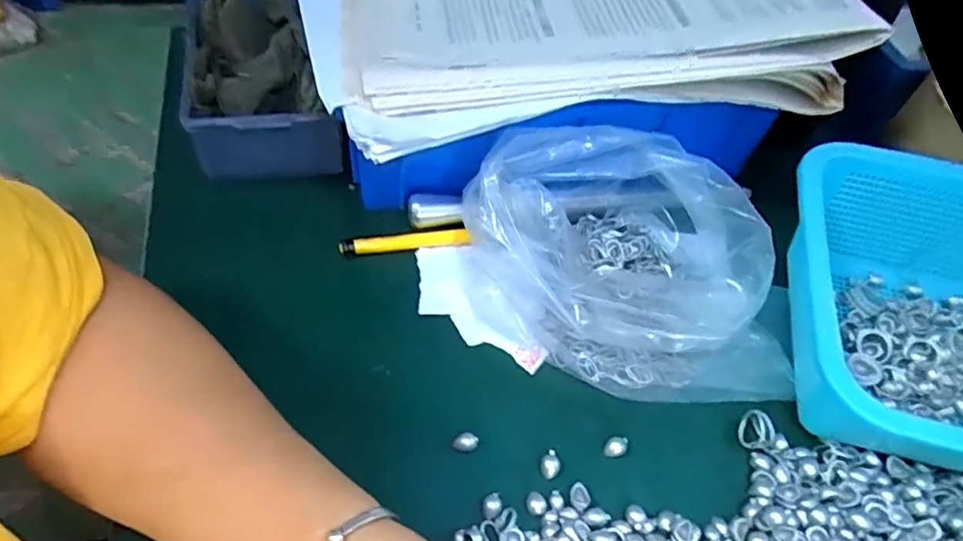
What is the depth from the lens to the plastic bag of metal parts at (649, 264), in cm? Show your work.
Edges: (467, 264), (775, 264)
True size across the view ~ 17.3 cm
Apparent size = 775 - 467 = 308 px
Focal length ~ 600 px
Distance from the camera = focal length * true size / apparent size = 600 * 17.3 / 308 = 33.7 cm
